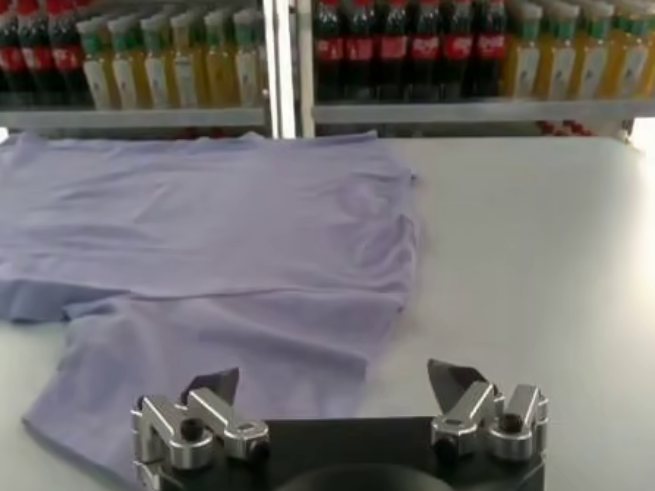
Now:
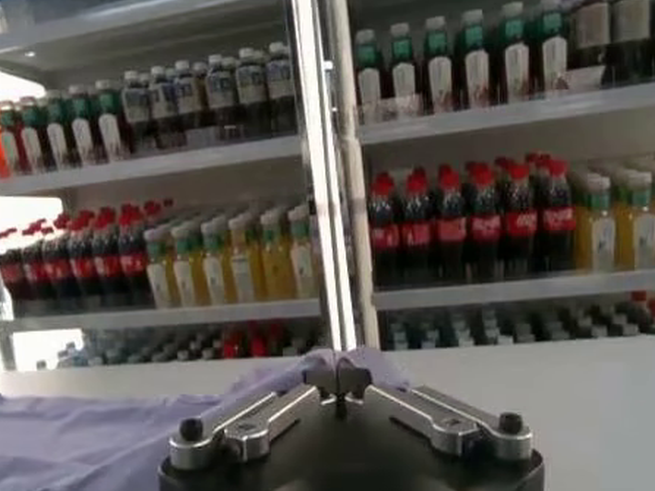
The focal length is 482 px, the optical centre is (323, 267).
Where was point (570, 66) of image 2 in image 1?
out of view
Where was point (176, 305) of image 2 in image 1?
[116, 107]
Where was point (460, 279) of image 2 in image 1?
[397, 98]
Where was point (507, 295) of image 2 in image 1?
[436, 117]
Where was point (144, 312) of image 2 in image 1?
[81, 113]
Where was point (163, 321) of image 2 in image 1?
[102, 123]
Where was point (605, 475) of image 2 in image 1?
[478, 209]
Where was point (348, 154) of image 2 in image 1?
out of view
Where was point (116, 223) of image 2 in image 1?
[42, 11]
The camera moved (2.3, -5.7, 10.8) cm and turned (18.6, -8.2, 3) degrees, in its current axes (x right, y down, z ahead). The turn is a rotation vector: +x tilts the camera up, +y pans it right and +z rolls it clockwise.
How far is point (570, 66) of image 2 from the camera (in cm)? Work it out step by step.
Match in image 1: out of view, so can't triangulate
Depth ≈ 95.9 cm
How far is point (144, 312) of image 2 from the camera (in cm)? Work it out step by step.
Match in image 1: (81, 113)
Lens distortion: small
Without the rotation = (81, 113) rotated by (-18.6, 8.2, -3) degrees = (168, 288)
Parallax in x = 168 − 144 = 24 px
Pixels from centre = 168 − 323 = -155 px
Depth = (focal length × move right − pixels from centre × move ahead) / parallax = (482 × 2.3 − (-155) × 10.8) / 24 = (1108.6 − (-1674)) / 24 = 2782.6 / 24 = 115.9 cm
